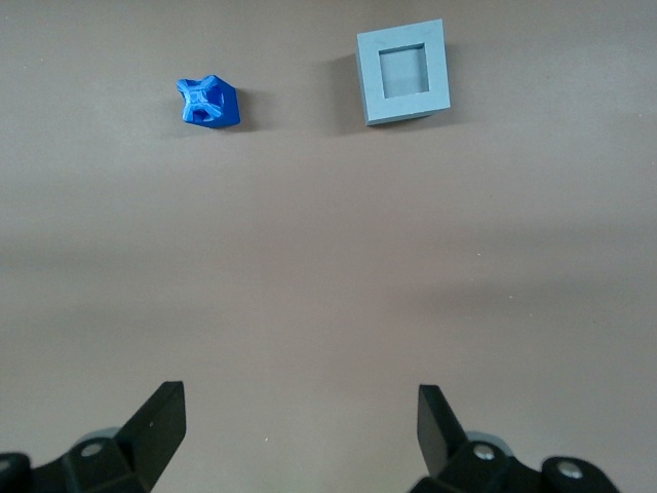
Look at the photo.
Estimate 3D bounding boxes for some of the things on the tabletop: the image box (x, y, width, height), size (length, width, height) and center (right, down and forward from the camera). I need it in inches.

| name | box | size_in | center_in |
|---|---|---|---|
| blue plastic object | [177, 75, 63, 53] | [2.0, 1.9, 3.4] | [-5.4, -6.6, 18.5] |

